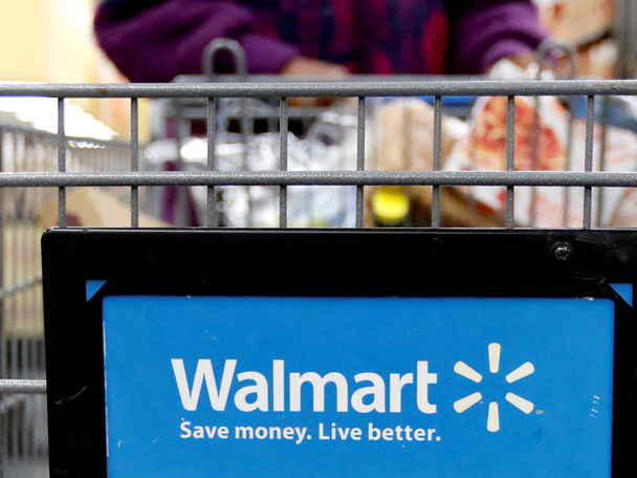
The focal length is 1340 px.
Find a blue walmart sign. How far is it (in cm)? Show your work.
Position in the image: (358, 392)
Opposite edges: (107, 392), (610, 396)
Apparent size = √((610 − 107)² + (396 − 392)²) = 503 px
True size ≈ 27.9 cm
Depth = focal length × true size / apparent size = 1340 × 27.9 / 503 = 74.3 cm
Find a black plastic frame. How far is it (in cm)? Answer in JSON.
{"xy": [361, 276], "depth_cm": 74.3}
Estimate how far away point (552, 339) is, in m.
0.740
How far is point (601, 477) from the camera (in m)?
0.751
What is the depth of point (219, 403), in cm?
74.6
